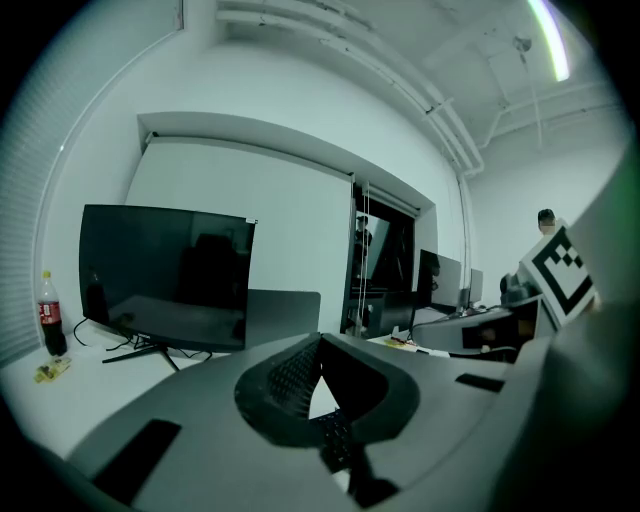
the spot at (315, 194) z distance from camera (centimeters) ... 82.7
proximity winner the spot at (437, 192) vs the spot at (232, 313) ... spot at (232, 313)
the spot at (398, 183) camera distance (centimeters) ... 98.1
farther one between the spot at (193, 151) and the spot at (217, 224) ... spot at (193, 151)
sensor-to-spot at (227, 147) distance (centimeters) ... 63.4
